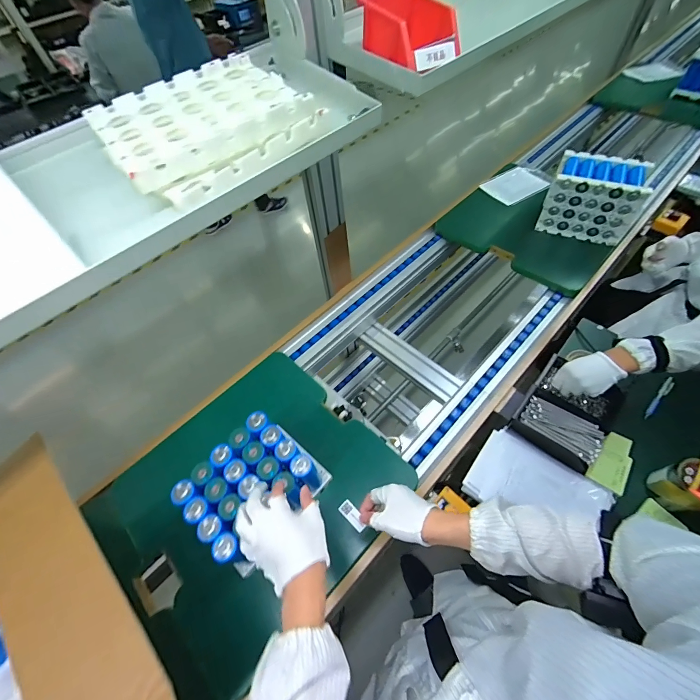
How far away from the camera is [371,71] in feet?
1.885

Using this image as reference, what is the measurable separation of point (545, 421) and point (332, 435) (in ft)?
1.566

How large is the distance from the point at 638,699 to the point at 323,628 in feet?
0.956

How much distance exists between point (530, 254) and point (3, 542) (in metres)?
1.446

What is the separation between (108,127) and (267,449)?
1.738 ft

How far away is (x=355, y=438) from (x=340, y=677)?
0.456 metres

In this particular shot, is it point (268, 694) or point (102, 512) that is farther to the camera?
point (102, 512)

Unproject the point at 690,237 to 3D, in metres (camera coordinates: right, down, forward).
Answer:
(0.965, -0.319, 0.969)

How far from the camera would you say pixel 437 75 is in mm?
531

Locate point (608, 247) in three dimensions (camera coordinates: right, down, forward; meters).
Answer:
(0.832, -0.329, 1.099)

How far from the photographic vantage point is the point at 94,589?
1.424 ft

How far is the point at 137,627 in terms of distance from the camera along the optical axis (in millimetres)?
415

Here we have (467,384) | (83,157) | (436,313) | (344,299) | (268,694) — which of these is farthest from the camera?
(436,313)

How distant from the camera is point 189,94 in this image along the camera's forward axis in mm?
456

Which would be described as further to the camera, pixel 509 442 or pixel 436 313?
pixel 436 313

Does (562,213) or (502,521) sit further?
(562,213)

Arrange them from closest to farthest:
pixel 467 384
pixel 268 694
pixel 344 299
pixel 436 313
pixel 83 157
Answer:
pixel 268 694 < pixel 83 157 < pixel 467 384 < pixel 344 299 < pixel 436 313

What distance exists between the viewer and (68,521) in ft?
1.579

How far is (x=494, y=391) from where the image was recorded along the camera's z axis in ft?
2.790

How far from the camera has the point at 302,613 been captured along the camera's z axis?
395 millimetres

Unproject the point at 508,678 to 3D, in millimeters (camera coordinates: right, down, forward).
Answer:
(142, 293, 305)

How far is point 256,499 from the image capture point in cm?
48.6

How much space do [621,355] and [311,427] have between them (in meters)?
0.681
